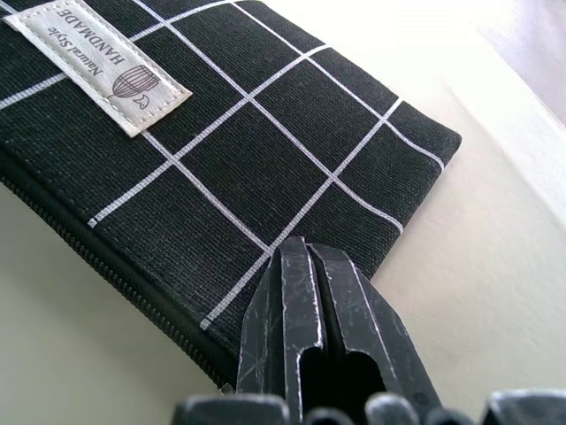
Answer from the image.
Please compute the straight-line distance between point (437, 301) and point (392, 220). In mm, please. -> 33 mm.
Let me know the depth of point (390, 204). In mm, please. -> 117 mm.
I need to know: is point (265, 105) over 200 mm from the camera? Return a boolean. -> False
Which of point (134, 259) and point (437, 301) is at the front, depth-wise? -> Point (134, 259).
